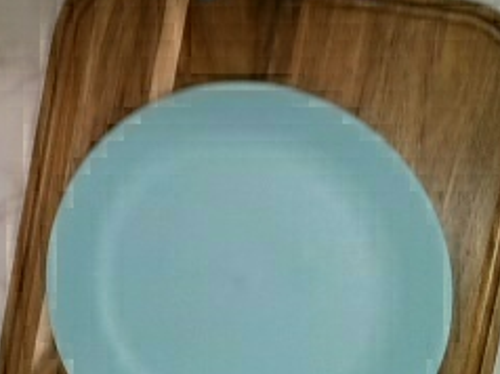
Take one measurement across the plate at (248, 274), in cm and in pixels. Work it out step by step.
Physical size ≈ 24.5 cm
Edge pixels: (51, 245), (444, 245)
Size in the image = 444 − 51 = 393 px
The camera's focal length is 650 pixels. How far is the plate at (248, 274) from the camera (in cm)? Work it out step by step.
Depth = focal length × physical size / size in the image = 650 × 24.5 / 393 = 40.5 cm
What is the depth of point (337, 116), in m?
0.393
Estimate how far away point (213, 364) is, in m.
0.429
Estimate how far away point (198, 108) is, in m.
0.417
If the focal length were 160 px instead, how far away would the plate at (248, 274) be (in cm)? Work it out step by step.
Depth = focal length × physical size / size in the image = 160 × 24.5 / 393 = 10.0 cm
